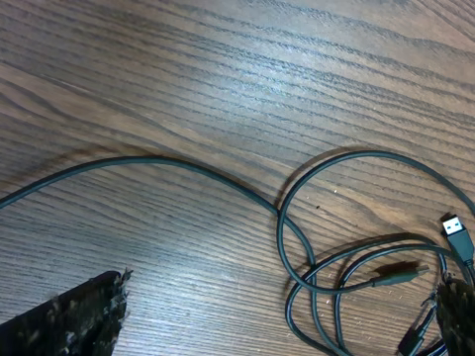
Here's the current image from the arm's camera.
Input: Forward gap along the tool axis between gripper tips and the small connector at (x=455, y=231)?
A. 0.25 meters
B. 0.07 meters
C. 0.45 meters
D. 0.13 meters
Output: D
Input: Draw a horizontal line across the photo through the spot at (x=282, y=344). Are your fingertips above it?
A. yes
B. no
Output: A
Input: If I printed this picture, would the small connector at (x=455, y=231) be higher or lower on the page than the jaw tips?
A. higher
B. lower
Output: A
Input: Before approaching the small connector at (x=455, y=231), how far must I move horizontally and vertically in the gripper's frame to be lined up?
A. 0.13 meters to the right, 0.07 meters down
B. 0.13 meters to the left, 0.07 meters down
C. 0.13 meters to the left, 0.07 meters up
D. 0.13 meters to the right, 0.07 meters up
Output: A
